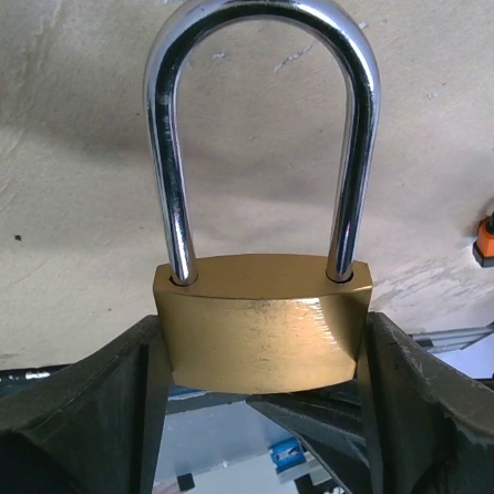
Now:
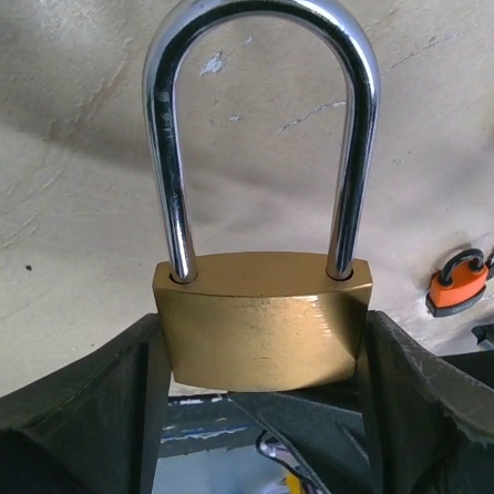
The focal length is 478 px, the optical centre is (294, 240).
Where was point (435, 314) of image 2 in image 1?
[483, 263]
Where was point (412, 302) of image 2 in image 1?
[458, 251]
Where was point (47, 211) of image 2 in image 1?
[20, 176]
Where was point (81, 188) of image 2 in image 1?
[52, 150]
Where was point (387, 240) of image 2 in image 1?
[423, 187]
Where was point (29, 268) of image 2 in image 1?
[18, 238]
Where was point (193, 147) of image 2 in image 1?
hidden
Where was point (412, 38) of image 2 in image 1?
out of view
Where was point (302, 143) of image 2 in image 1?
[308, 81]
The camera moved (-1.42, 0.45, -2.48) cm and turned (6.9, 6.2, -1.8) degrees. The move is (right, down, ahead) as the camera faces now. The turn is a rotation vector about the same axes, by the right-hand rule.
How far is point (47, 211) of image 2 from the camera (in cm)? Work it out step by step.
Match in image 1: (20, 176)
Lens distortion: small
With the camera's turn undone = (20, 176) rotated by (-6.9, -6.2, 1.8) degrees = (-49, 222)
Shift in x = -49 - 47 = -96 px
Pixels from centre = -49 - 294 = -343 px
Depth = (focal length * move right - pixels from centre * move ahead) / shift = (478 * (-1.42) - (-343) * (-2.48)) / (-96) = (-678.76 - 850.64) / (-96) = -1529.4 / (-96) = 15.9 cm
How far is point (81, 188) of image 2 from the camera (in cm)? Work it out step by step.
Match in image 1: (52, 150)
Lens distortion: small
With the camera's turn undone = (52, 150) rotated by (-6.9, -6.2, 1.8) degrees = (-10, 196)
Shift in x = -10 - 81 = -91 px
Pixels from centre = -10 - 294 = -304 px
Depth = (focal length * move right - pixels from centre * move ahead) / shift = (478 * (-1.42) - (-304) * (-2.48)) / (-91) = (-678.76 - 753.92) / (-91) = -1432.68 / (-91) = 15.7 cm
